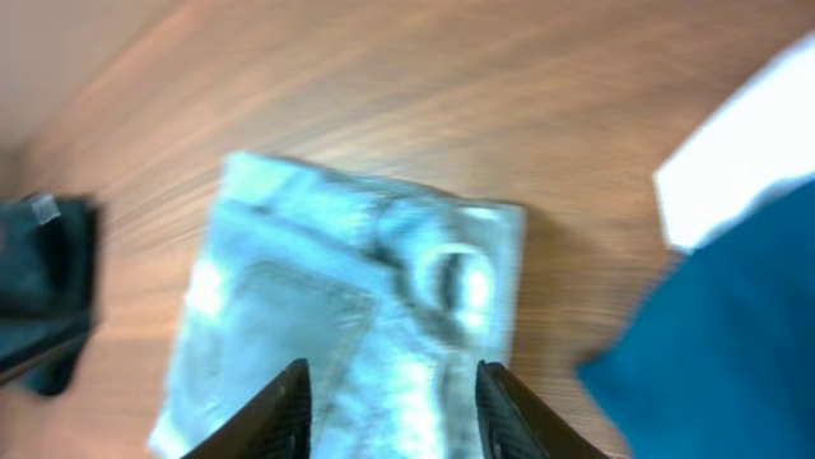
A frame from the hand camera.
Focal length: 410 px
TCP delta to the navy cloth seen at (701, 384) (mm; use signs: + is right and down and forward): (111, 45, 43)
